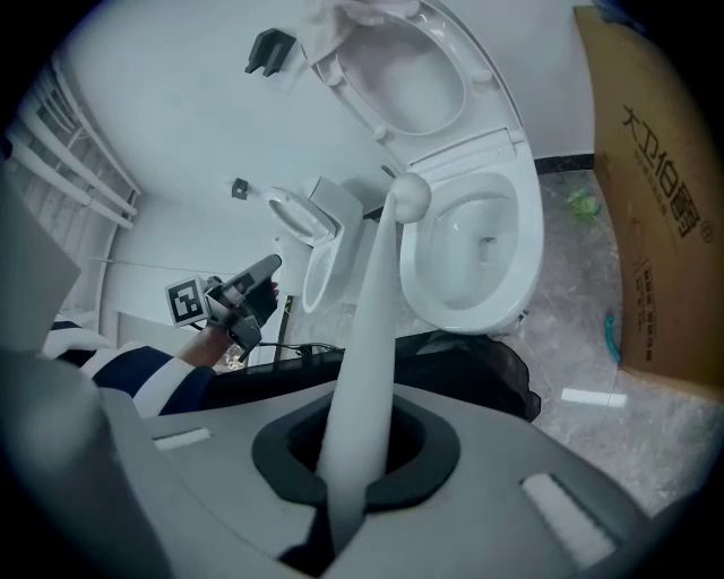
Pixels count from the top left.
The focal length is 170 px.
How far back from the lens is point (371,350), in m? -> The camera sees point (371,350) at a depth of 0.082m.
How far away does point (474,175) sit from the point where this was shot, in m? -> In this image, the depth of point (474,175) is roughly 0.350m.
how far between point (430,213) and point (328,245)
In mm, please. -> From point (430,213) to point (328,245) it is 642mm.
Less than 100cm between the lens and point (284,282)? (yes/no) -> no
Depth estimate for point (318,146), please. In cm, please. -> The camera sees point (318,146) at a depth of 74.5cm.
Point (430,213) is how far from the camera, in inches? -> The estimated depth of point (430,213) from the camera is 18.8in.
